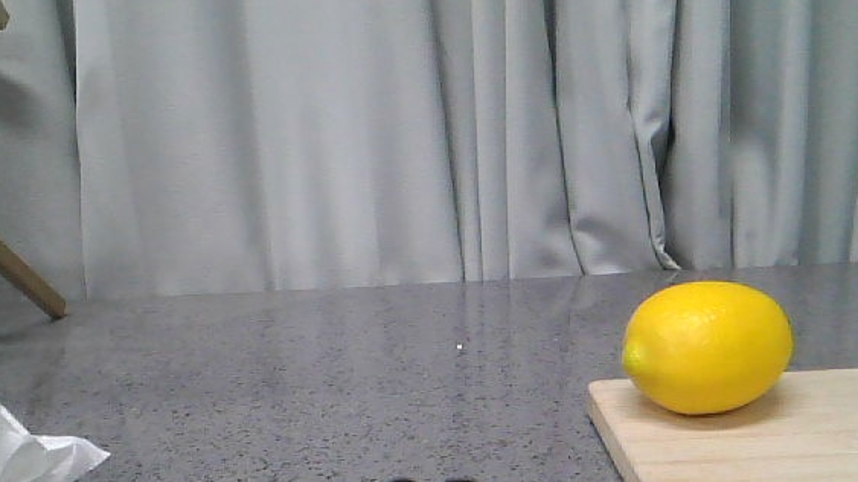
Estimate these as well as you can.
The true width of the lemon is 7.7 cm.
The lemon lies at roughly 34.3 cm from the camera.
